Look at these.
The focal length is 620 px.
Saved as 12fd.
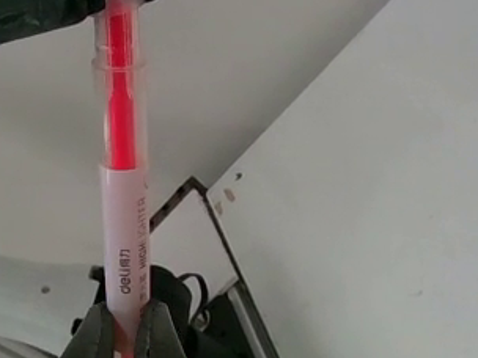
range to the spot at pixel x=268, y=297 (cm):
54.6
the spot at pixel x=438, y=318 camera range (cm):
41.5
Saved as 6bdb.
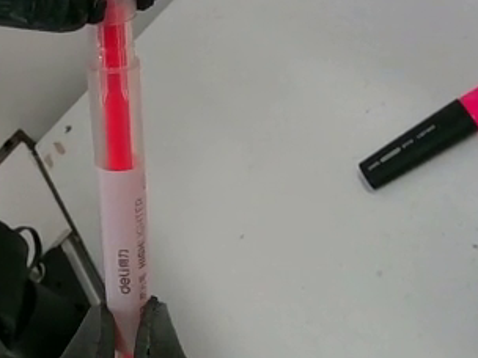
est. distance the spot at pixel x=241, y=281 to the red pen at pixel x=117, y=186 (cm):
33.5
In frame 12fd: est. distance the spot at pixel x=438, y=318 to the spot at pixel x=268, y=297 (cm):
16.7
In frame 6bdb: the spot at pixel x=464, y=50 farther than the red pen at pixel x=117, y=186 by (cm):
33.4
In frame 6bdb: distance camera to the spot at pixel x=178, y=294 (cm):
47.1
